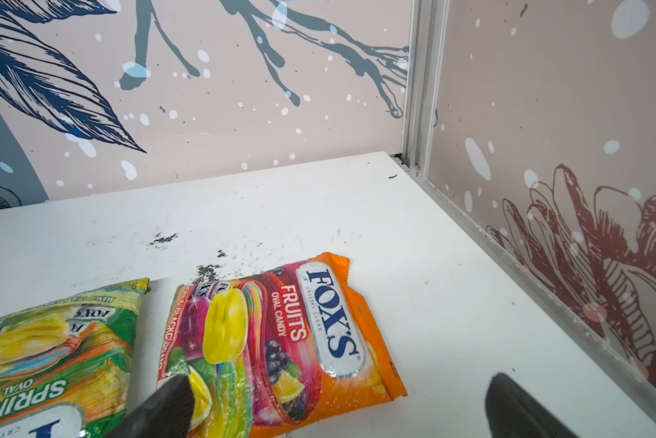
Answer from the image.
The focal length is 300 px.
Along the gripper's pointing direction, the green packet lies ahead of the fingertips by 4.8cm.
To point right at the green packet, I need to shift 18.7cm to the left and 7.9cm down.
